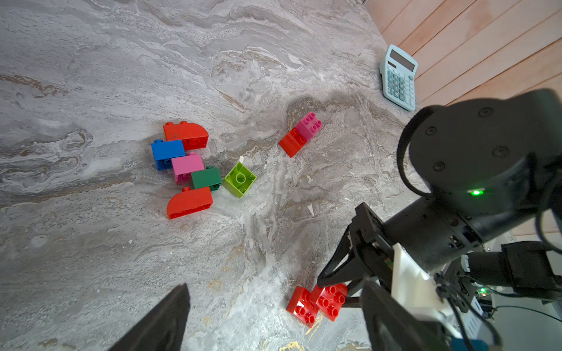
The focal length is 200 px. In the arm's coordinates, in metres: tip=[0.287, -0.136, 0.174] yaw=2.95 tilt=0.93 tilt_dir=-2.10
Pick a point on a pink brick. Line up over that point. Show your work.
Pink brick: pixel (188, 163)
Where the gripper would land: (221, 276)
Gap right in the picture ≈ -0.053 m
Gap up in the picture ≈ 0.111 m
Picture right, in the arm's axes = (cos(yaw), sin(yaw)) = (cos(2.95), sin(2.95)) = (-0.982, 0.190)
Picture up, in the arm's axes = (-sin(yaw), cos(yaw)) = (-0.190, -0.982)
Move = gap right * picture right + gap up * picture up = -0.053 * (-0.982, 0.190) + 0.111 * (-0.190, -0.982) = (0.031, -0.119) m
Target = tip + move = (0.287, -0.136) + (0.031, -0.119) = (0.318, -0.255) m
Length of the move = sqrt(0.031^2 + (-0.119)^2) = 0.123 m
Lined up before moving (within 0.02 m)? 0.123 >= 0.02, so no
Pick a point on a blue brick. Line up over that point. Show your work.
Blue brick: pixel (166, 150)
Where the gripper would land: (221, 276)
Gap right in the picture ≈ -0.077 m
Gap up in the picture ≈ 0.122 m
Picture right, in the arm's axes = (cos(yaw), sin(yaw)) = (cos(2.95), sin(2.95)) = (-0.982, 0.190)
Picture up, in the arm's axes = (-sin(yaw), cos(yaw)) = (-0.190, -0.982)
Move = gap right * picture right + gap up * picture up = -0.077 * (-0.982, 0.190) + 0.122 * (-0.190, -0.982) = (0.052, -0.134) m
Target = tip + move = (0.287, -0.136) + (0.052, -0.134) = (0.339, -0.270) m
Length of the move = sqrt(0.052^2 + (-0.134)^2) = 0.144 m
Lined up before moving (within 0.02 m)? 0.144 >= 0.02, so no
